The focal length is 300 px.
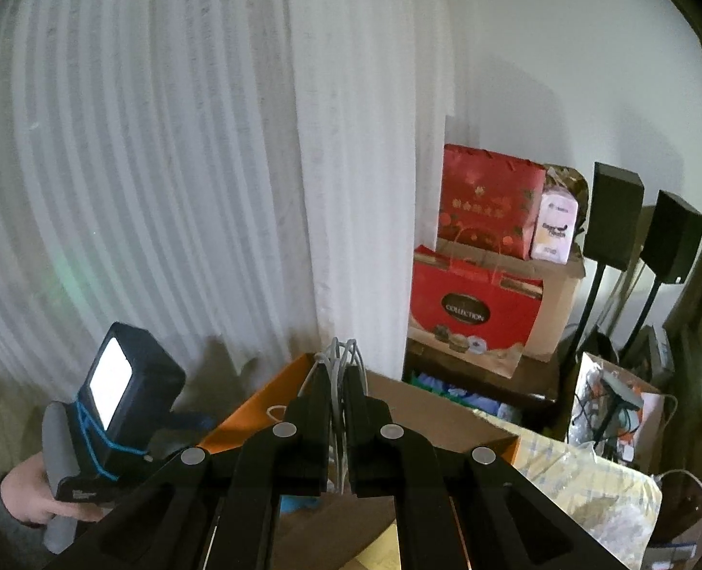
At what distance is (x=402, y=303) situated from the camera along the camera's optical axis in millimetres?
580

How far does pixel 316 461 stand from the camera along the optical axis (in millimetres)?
67

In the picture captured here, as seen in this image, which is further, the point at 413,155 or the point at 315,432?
the point at 413,155

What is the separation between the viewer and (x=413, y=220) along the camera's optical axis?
50.0 centimetres

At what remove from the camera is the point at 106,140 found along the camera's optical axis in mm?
222

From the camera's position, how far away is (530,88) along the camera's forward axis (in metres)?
0.636

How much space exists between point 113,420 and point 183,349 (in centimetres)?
35.2

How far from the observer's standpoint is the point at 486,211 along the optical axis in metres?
0.571

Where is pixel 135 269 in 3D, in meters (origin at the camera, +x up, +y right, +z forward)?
(0.024, -0.287, 0.318)

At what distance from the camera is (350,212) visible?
1.256 ft

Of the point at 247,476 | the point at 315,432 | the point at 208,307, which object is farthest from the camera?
the point at 208,307

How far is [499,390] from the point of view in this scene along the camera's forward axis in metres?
0.619

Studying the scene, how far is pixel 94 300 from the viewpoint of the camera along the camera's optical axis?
28.6cm

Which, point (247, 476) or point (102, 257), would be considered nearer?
point (247, 476)

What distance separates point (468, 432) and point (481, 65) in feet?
3.181

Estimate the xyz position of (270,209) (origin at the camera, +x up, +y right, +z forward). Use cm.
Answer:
(9.5, -9.9, 35.0)

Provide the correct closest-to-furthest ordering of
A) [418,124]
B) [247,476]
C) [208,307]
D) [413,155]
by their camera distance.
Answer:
[247,476] < [208,307] < [413,155] < [418,124]

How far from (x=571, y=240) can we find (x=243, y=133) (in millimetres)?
672

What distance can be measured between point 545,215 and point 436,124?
309mm

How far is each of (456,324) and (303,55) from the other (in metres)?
0.602

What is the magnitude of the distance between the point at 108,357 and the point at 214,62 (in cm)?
31.6

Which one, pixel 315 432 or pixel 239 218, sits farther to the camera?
pixel 239 218

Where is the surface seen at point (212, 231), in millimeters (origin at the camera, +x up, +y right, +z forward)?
(71, -180, 352)
